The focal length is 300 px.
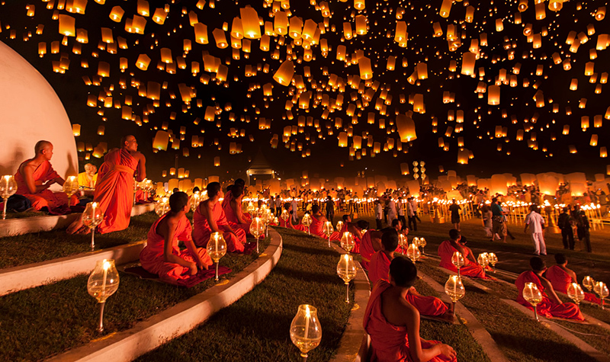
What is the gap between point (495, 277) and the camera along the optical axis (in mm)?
8078

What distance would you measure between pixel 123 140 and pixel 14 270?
10.4 ft

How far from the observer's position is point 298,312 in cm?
213

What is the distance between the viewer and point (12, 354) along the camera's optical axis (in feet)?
6.97

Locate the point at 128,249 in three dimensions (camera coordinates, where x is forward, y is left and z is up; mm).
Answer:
(4258, 2500, -972)

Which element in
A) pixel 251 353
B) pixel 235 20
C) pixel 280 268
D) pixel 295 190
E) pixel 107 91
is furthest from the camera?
pixel 295 190

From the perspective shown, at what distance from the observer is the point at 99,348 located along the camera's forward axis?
223 cm

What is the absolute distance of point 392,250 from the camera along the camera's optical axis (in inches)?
182

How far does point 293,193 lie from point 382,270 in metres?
25.6

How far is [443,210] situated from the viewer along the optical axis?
1183 inches

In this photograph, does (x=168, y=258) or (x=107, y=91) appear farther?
(x=107, y=91)

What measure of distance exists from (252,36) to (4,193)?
18.7 ft

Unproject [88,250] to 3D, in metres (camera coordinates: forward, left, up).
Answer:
(3.95, 2.84, -0.91)

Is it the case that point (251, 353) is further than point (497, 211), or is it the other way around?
point (497, 211)

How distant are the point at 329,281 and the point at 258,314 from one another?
1771 mm

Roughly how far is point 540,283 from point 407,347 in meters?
4.86

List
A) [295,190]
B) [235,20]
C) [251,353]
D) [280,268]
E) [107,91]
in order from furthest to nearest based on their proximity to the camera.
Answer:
[295,190] → [107,91] → [235,20] → [280,268] → [251,353]

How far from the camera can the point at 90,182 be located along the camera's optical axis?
8.45m

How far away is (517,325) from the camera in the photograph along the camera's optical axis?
4.88 meters

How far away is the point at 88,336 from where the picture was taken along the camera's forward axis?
243cm

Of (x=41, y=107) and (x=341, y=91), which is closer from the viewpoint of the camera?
(x=41, y=107)

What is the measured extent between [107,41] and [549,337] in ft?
43.6

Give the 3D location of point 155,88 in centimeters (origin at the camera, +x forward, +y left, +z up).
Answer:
(1080, 536, 334)
